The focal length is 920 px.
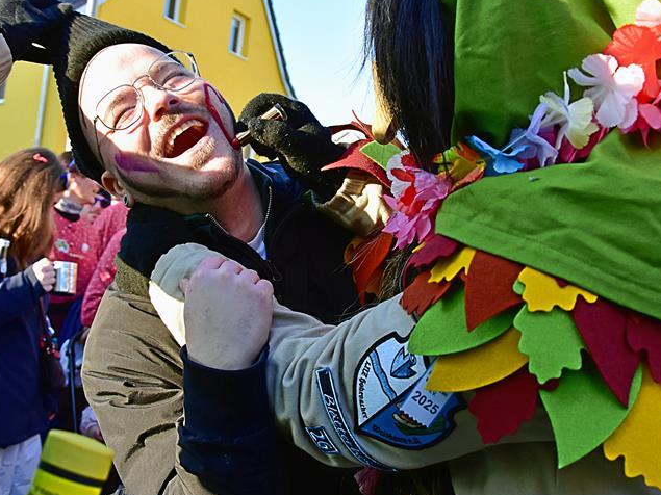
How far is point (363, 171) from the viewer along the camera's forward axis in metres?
2.00

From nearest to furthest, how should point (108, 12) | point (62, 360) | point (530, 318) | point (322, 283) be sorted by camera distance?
point (530, 318)
point (322, 283)
point (62, 360)
point (108, 12)

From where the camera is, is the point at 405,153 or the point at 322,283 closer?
the point at 405,153

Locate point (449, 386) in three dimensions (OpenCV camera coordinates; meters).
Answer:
(0.15, 0.18, 1.19)

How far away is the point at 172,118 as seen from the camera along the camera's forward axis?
2.07 m

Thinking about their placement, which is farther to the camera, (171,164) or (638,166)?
(171,164)

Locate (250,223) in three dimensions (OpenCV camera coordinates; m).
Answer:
(-0.19, -0.06, 2.17)

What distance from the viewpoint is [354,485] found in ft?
5.48

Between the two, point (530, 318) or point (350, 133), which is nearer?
point (530, 318)

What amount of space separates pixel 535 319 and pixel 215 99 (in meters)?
1.24

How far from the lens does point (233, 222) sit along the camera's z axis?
7.07 feet

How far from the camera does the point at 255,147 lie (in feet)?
7.28

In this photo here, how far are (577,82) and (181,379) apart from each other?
3.08ft

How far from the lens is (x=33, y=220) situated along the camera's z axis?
4055 mm

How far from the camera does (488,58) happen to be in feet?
4.29

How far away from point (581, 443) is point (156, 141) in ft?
4.02

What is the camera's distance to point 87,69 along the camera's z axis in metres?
2.11

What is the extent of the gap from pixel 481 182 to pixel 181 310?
1.80ft

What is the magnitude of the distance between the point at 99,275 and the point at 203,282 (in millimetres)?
2952

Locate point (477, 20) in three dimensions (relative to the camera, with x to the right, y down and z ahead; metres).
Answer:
(0.21, -0.33, 1.31)

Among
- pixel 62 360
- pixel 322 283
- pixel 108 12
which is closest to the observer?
pixel 322 283

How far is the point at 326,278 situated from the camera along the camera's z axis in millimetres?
2007

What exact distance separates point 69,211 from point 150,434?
4145 mm
